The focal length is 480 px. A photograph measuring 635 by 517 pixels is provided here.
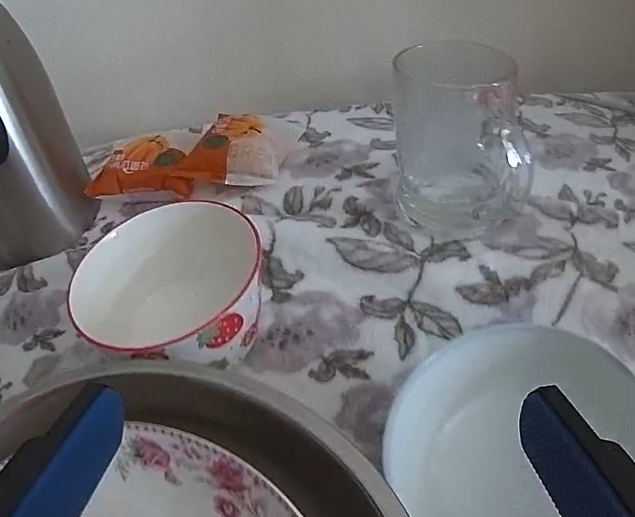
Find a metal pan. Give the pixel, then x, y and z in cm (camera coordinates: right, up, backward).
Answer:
(356,484), at (1.3, -7.8, -15.3)

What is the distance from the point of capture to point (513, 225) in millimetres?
315

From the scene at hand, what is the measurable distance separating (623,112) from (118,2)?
0.55 meters

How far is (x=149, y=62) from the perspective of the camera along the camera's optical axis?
18.83 inches

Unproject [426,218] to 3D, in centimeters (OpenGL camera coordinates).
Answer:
(7.5, 2.7, -32.2)

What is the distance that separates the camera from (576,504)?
7.4 cm

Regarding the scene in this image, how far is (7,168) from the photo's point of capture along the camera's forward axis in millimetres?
314

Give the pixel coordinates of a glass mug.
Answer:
(457, 141)

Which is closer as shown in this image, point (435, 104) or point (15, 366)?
point (435, 104)

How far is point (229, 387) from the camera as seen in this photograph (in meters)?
0.19

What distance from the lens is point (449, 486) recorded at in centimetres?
18.4

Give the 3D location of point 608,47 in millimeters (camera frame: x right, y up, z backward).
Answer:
(348, 249, -454)

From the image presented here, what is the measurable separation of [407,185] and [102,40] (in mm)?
381

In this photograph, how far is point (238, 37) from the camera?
466 millimetres

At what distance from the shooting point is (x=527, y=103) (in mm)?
446

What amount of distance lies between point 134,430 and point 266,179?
237 millimetres

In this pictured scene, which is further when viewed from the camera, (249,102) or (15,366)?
(249,102)

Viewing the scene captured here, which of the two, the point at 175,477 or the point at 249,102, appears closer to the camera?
the point at 175,477

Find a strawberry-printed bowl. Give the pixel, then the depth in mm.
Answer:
[169,281], 315 mm

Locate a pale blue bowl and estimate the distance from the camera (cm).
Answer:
(488,445), 19.0 cm

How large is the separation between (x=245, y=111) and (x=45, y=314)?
1.052 feet
